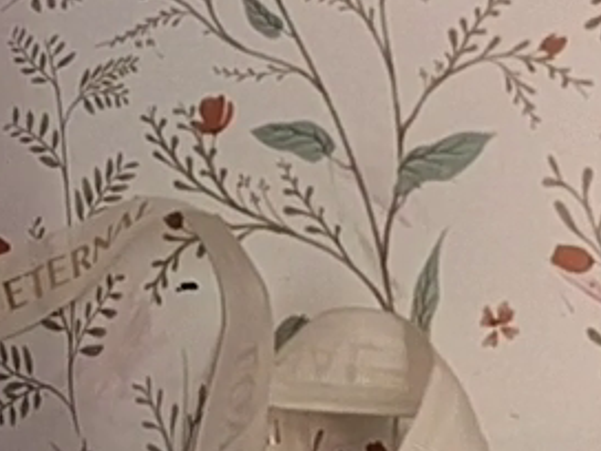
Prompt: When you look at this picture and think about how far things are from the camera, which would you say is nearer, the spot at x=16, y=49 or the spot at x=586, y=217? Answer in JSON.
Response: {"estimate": "spot at x=586, y=217"}

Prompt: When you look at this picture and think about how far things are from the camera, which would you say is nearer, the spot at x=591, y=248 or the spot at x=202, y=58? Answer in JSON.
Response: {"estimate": "spot at x=591, y=248"}

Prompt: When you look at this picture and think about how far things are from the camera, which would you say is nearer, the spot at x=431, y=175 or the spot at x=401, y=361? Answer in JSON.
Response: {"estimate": "spot at x=401, y=361"}

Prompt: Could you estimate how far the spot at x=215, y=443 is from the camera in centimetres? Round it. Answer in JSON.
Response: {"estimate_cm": 18}

